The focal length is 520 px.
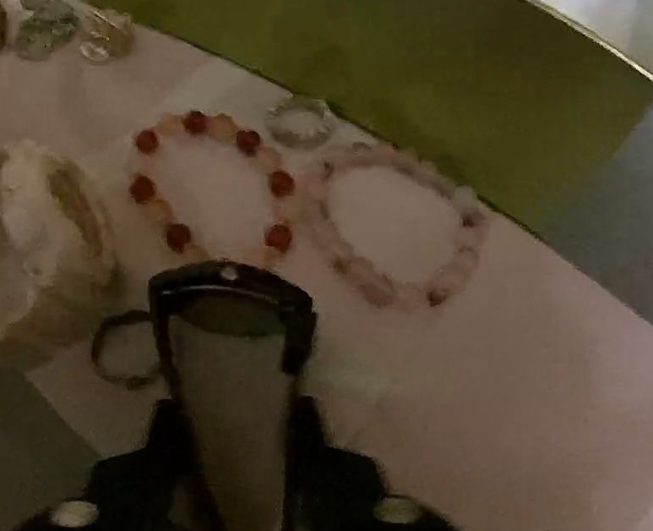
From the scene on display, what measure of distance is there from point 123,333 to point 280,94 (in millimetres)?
99

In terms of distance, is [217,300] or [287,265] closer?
[217,300]

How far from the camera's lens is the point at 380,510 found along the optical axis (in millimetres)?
81

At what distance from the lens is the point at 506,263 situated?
15.5 centimetres

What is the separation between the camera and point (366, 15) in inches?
5.24

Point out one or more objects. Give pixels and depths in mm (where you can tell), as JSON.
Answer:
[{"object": "red bead bracelet", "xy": [214, 188]}, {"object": "white lace band", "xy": [15, 248]}, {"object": "pale pink bracelet", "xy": [401, 232]}, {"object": "green box", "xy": [287, 12], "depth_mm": 147}, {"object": "little dark ring", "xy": [122, 348]}]

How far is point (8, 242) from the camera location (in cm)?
13.9

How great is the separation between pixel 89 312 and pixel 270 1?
10.7 cm

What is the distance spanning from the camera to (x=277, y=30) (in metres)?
0.157

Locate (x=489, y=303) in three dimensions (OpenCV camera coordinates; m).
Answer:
(0.048, 0.011, 0.148)

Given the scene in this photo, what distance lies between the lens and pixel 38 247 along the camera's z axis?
106 mm

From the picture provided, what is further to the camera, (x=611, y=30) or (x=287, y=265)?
(x=611, y=30)

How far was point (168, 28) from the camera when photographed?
18.4 cm

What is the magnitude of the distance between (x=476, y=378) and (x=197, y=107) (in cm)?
12.5

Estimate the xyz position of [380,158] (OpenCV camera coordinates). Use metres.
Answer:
(0.018, -0.034, 0.166)

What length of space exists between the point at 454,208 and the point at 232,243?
7.0 cm

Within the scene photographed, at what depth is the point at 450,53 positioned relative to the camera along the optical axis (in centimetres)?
12.8

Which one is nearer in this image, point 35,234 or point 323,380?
point 35,234
